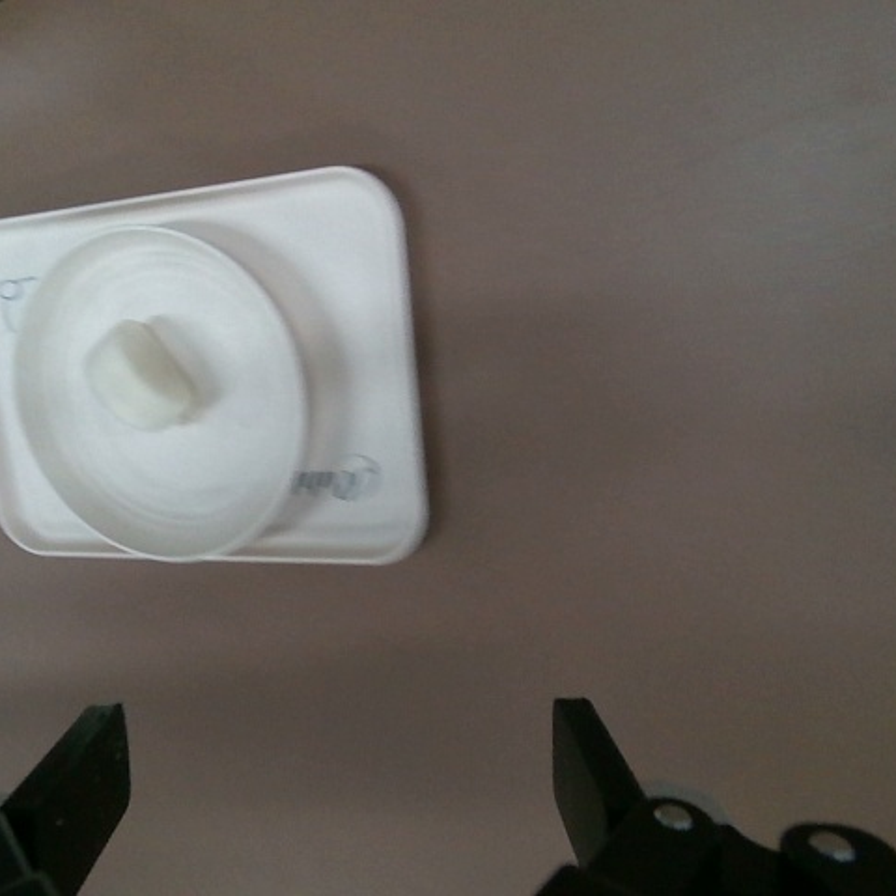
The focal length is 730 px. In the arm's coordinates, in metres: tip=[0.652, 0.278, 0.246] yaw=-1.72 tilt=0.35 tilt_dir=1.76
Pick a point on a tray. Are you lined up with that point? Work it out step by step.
Tray: pixel (366, 335)
Where the gripper would land: (511, 462)
Error right in the image ≈ -0.080 m
Error up in the image ≈ 0.067 m
Image right, in the arm's axes = (cos(yaw), sin(yaw)) = (cos(-1.72), sin(-1.72)) = (-0.149, -0.989)
Image up, in the arm's axes = (-sin(yaw), cos(yaw)) = (0.989, -0.149)
Move = error right · image right + error up · image up = -0.080 · (-0.149, -0.989) + 0.067 · (0.989, -0.149) = (0.078, 0.069) m
New position = tip + move = (0.652, 0.278) + (0.078, 0.069) = (0.730, 0.347) m
Length of the move = √(0.078² + 0.069²) = 0.104 m
Lined up (within 0.02 m)? 0.104 ≥ 0.02, so no
